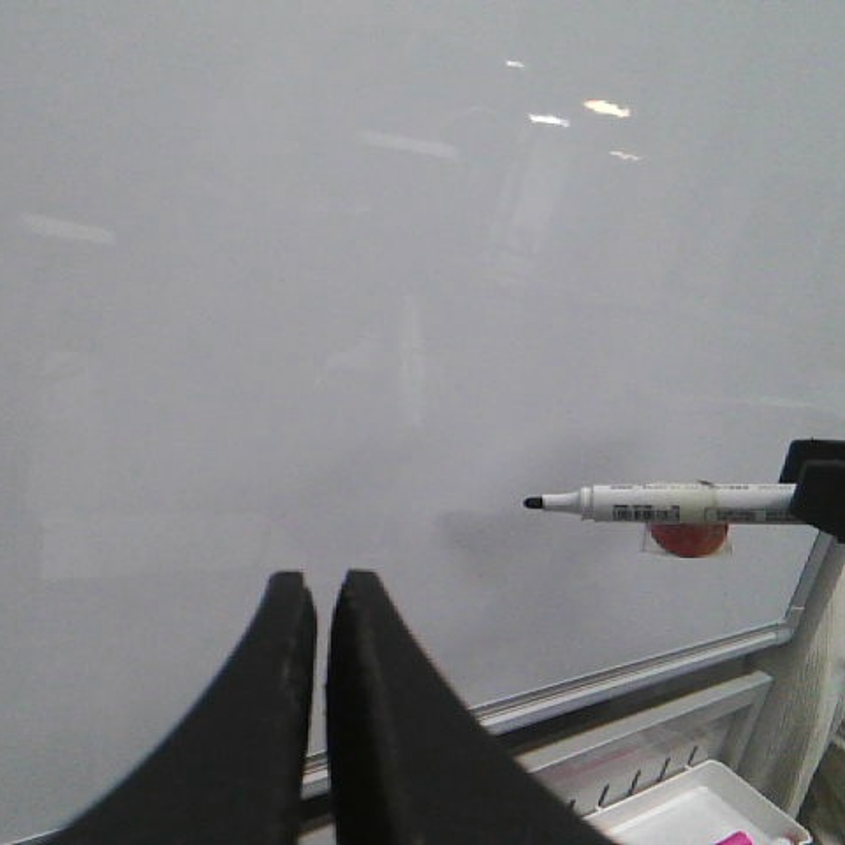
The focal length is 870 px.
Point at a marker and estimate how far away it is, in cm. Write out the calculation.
Pixel: (701, 502)
Edges: (525, 503), (789, 503)
Apparent size = 789 - 525 = 264 px
Physical size ≈ 10.0 cm
Depth = focal length * physical size / apparent size = 870 * 10.0 / 264 = 33.0 cm
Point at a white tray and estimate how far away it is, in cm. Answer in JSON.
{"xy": [701, 805], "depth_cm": 66.9}
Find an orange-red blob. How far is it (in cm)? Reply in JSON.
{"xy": [689, 541], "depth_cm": 34.4}
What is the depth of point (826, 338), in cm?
55.6
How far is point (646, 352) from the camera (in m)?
0.434
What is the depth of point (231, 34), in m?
0.250
